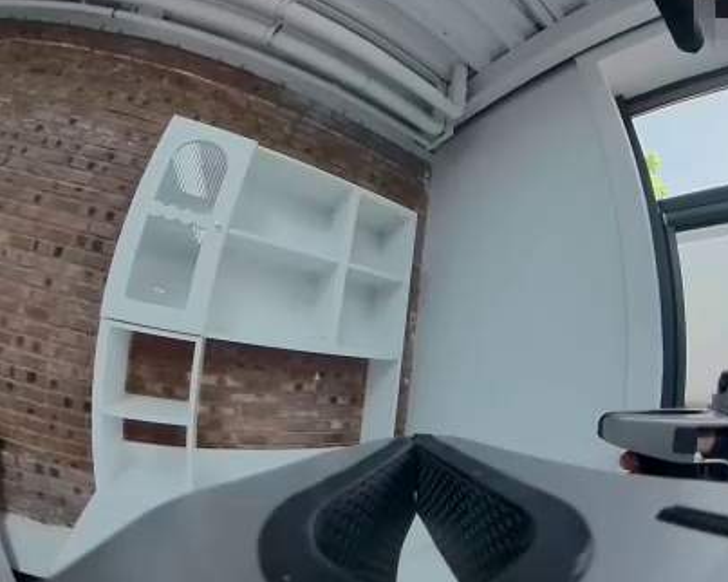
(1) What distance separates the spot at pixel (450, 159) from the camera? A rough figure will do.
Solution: around 1.6 m
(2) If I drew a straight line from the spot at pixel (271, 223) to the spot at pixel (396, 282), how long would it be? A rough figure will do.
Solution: around 0.6 m
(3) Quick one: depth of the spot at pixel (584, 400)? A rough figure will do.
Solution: around 0.7 m
